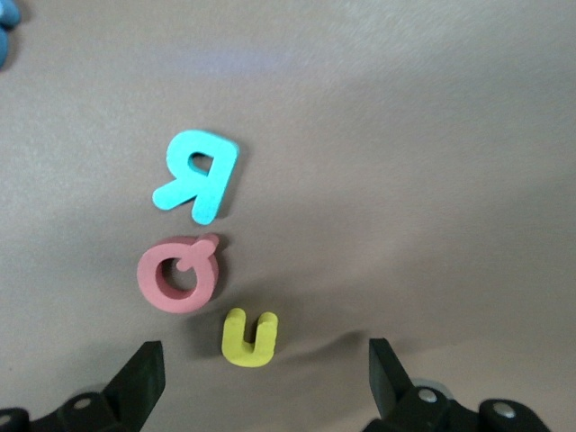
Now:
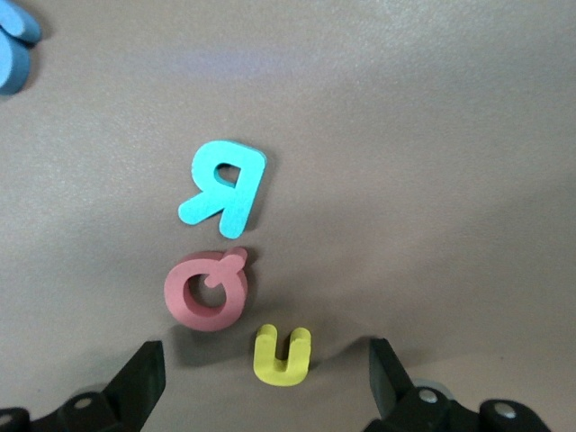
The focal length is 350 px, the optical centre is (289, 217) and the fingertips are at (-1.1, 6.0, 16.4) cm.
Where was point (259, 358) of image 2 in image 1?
[228, 340]
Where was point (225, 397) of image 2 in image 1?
[197, 381]
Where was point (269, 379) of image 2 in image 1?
[237, 360]
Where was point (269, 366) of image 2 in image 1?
[237, 348]
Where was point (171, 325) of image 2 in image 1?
[144, 307]
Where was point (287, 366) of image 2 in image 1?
[254, 348]
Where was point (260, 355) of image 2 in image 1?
[228, 337]
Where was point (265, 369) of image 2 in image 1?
[233, 350]
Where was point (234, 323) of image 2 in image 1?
[204, 306]
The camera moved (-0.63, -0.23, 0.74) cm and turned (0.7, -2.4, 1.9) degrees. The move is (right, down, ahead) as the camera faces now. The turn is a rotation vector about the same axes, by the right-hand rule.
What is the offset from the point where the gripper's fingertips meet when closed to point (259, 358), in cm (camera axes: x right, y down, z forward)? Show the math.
Same point in image 1: (228, 340)
Lens distortion: small, but there's too little parallax to triangulate reliably
Depth by eye ≈ 14.4 cm
Right of the camera = (x - centre x) * depth / focal length = (259 - 289) * 14.4 / 350 = -1.2 cm
Down from the camera = (y - centre y) * depth / focal length = (358 - 217) * 14.4 / 350 = 5.8 cm
Offset = (right, down, depth) - fingertips = (-1.2, 5.8, 14.4) - (-1.1, 6.0, 16.4) = (-0.1, -0.2, -2.0) cm
Is that point where the fingertips would close? yes
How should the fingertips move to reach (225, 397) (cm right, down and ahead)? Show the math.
Same point in image 1: (197, 381)
Lens distortion: small, but there's too little parallax to triangulate reliably
Depth by eye ≈ 15.9 cm
Right of the camera ≈ -3.0 cm
Down from the camera ≈ 8.3 cm
Offset = (right, down, depth) - fingertips = (-3.0, 8.3, 15.9) - (-1.1, 6.0, 16.4) = (-1.9, 2.3, -0.5) cm
Is that point where the fingertips would close? no
